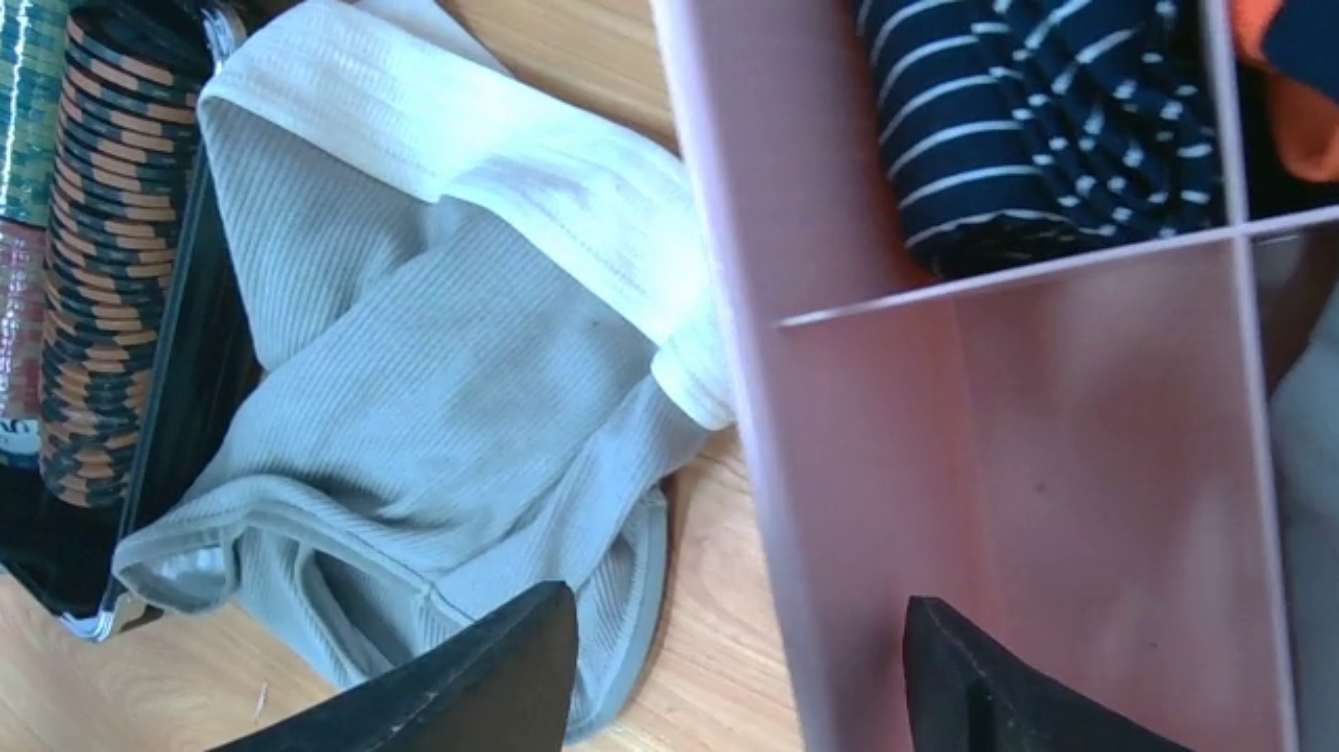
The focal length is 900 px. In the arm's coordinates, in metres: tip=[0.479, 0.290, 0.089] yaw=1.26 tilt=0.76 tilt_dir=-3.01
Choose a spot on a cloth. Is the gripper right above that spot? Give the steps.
Cloth: pixel (471, 249)
Going straight down, the gripper lands at: (853, 522)
Gap right in the image ≈ -0.081 m
Gap up in the image ≈ 0.063 m
Image right, in the arm's axes = (cos(yaw), sin(yaw)) = (cos(1.26), sin(1.26)) = (0.306, 0.952)
Image up, in the arm's axes = (-sin(yaw), cos(yaw)) = (-0.952, 0.306)
Move = gap right × image right + gap up × image up = -0.081 × (0.306, 0.952) + 0.063 × (-0.952, 0.306) = (-0.085, -0.058) m
New position = tip + move = (0.479, 0.290) + (-0.085, -0.058) = (0.394, 0.232) m
Distance to move = √((-0.085)² + (-0.058)²) = 0.103 m
Lined up (within 0.02 m)? 0.103 ≥ 0.02, so no
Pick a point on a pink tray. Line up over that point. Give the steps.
Pink tray: pixel (1005, 423)
Going straight down, the gripper lands at: (853, 522)
Gap right in the image ≈ 0.033 m
Gap up in the image ≈ 0.024 m
Image right, in the arm's axes = (cos(yaw), sin(yaw)) = (cos(1.26), sin(1.26)) = (0.306, 0.952)
Image up, in the arm's axes = (-sin(yaw), cos(yaw)) = (-0.952, 0.306)
Move = gap right × image right + gap up × image up = 0.033 × (0.306, 0.952) + 0.024 × (-0.952, 0.306) = (-0.013, 0.039) m
New position = tip + move = (0.479, 0.290) + (-0.013, 0.039) = (0.466, 0.329) m
Distance to move = √((-0.013)² + 0.039²) = 0.041 m
Lined up already (within 0.02 m)? 0.041 ≥ 0.02, so no
